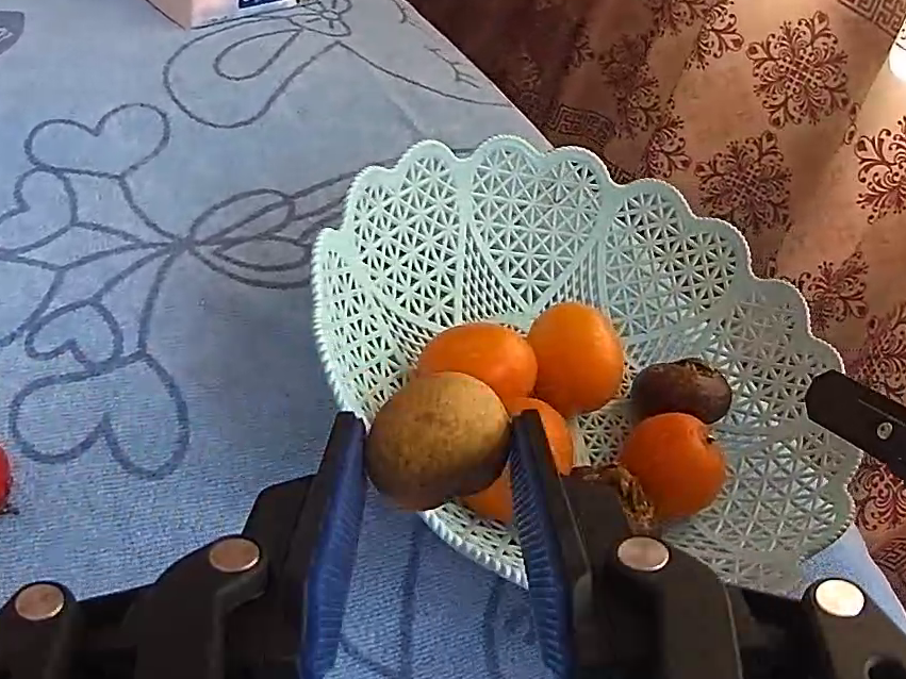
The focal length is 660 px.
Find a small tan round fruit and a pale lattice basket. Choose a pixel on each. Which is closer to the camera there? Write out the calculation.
Small tan round fruit: at (441, 436), depth ≈ 11.6 cm
Pale lattice basket: at (506, 230), depth ≈ 29.6 cm
Comparison: 11.6 < 29.6
Closer: small tan round fruit
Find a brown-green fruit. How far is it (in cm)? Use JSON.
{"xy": [689, 388], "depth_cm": 23.4}
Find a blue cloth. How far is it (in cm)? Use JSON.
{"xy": [127, 182], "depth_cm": 27.7}
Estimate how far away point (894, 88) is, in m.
0.453
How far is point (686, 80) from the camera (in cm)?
70.0
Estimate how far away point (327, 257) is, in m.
0.206
